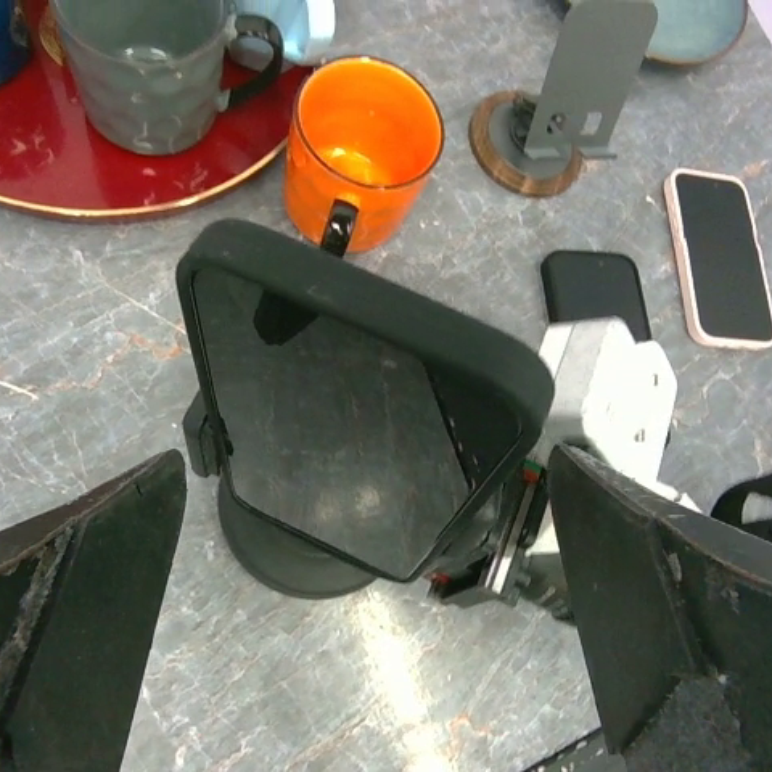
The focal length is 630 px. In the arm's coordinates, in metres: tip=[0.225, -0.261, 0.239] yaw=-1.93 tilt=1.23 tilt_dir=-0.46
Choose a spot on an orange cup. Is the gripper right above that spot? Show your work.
Orange cup: at (367, 127)
Spot straight below the gripper: (324, 502)
Offset right in the picture ≈ 0.047 m
Offset up in the picture ≈ 0.264 m
Picture right, in the arm's axes = (cos(yaw), sin(yaw)) = (cos(-1.93), sin(-1.93)) = (-0.352, -0.936)
Picture up, in the arm's axes = (-sin(yaw), cos(yaw)) = (0.936, -0.352)
Move = offset right * picture right + offset up * picture up = 0.047 * (-0.352, -0.936) + 0.264 * (0.936, -0.352) = (0.231, -0.137) m
New position = tip + move = (0.225, -0.261) + (0.231, -0.137) = (0.456, -0.398) m
Distance to move = sqrt(0.231^2 + (-0.137)^2) = 0.269 m
Lined up (within 0.02 m)? 0.269 >= 0.02, so no
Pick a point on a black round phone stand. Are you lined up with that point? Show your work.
Black round phone stand: at (291, 566)
Spot straight below the gripper: (324, 502)
Offset right in the picture ≈ 0.014 m, ignoring height (the point only appears left of the landing spot because of the viewpoint)
Offset up in the picture ≈ -0.009 m
Picture right, in the arm's axes = (cos(yaw), sin(yaw)) = (cos(-1.93), sin(-1.93)) = (-0.352, -0.936)
Picture up, in the arm's axes = (-sin(yaw), cos(yaw)) = (0.936, -0.352)
Move = offset right * picture right + offset up * picture up = 0.014 * (-0.352, -0.936) + (-0.009) * (0.936, -0.352) = (-0.013, -0.010) m
New position = tip + move = (0.225, -0.261) + (-0.013, -0.010) = (0.212, -0.271) m
Distance to move = sqrt((-0.013)^2 + (-0.010)^2) = 0.016 m
Lined up (within 0.02 m)? 0.016 < 0.02, so yes
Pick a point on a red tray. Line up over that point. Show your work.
Red tray: at (16, 143)
Spot straight below the gripper: (324, 502)
Offset right in the picture ≈ -0.165 m
Offset up in the picture ≈ 0.236 m
Picture right, in the arm's axes = (cos(yaw), sin(yaw)) = (cos(-1.93), sin(-1.93)) = (-0.352, -0.936)
Picture up, in the arm's axes = (-sin(yaw), cos(yaw)) = (0.936, -0.352)
Move = offset right * picture right + offset up * picture up = -0.165 * (-0.352, -0.936) + 0.236 * (0.936, -0.352) = (0.279, 0.071) m
New position = tip + move = (0.225, -0.261) + (0.279, 0.071) = (0.504, -0.190) m
Distance to move = sqrt(0.279^2 + 0.071^2) = 0.288 m
Lined up to begin with (within 0.02 m)? 0.288 >= 0.02, so no
